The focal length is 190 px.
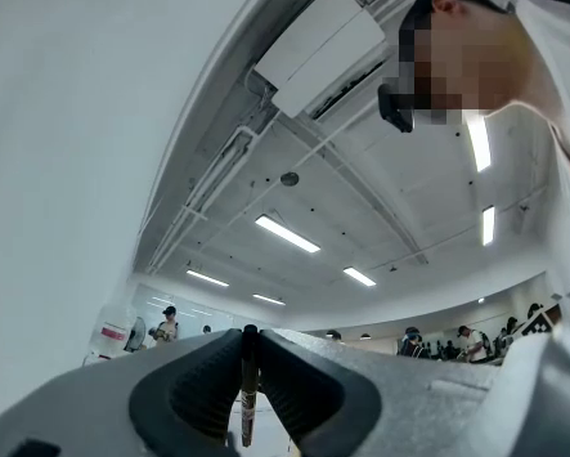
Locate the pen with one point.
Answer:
(247, 397)

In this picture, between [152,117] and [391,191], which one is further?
[391,191]

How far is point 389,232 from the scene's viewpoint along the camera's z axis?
4.221 metres

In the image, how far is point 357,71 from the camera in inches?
50.72

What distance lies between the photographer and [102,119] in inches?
9.22

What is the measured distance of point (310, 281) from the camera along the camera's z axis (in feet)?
21.638

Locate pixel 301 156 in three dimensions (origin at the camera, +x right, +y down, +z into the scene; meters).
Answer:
(0.257, -1.037, 2.749)

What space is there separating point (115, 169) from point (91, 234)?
244mm

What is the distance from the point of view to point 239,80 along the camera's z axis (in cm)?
180.8

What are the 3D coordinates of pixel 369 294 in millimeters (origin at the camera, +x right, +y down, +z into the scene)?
(2538, 1894, 5479)

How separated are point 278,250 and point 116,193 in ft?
15.152

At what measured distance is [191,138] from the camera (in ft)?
6.792

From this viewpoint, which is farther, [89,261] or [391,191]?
[391,191]

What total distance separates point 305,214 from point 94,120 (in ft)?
12.361

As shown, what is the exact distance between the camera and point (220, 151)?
68.08 inches

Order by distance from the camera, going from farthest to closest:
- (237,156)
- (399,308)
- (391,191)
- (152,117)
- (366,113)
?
(399,308), (391,191), (366,113), (237,156), (152,117)

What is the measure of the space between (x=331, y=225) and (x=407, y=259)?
2.576m

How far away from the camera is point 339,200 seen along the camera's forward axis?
354.2cm
